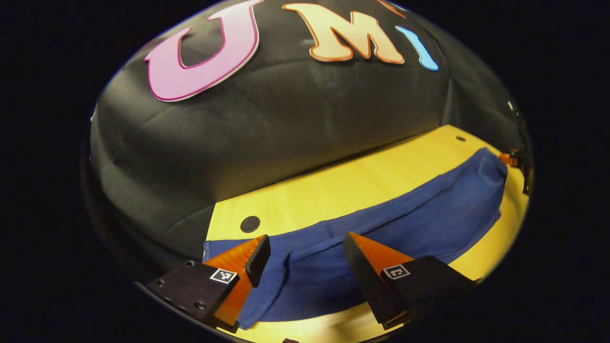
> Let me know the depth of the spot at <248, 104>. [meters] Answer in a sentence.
The spot at <248, 104> sits 0.263 m from the camera.
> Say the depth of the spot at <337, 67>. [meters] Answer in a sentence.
The spot at <337, 67> has a depth from the camera of 0.256 m.
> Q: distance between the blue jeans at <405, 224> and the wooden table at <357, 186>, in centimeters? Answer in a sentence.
A straight line from the blue jeans at <405, 224> to the wooden table at <357, 186> would be 16.2 cm long.
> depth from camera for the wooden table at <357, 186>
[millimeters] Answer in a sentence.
From where the picture was taken, the wooden table at <357, 186> is about 355 mm away.
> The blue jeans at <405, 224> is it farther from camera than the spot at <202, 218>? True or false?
false
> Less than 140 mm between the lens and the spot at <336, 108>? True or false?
false
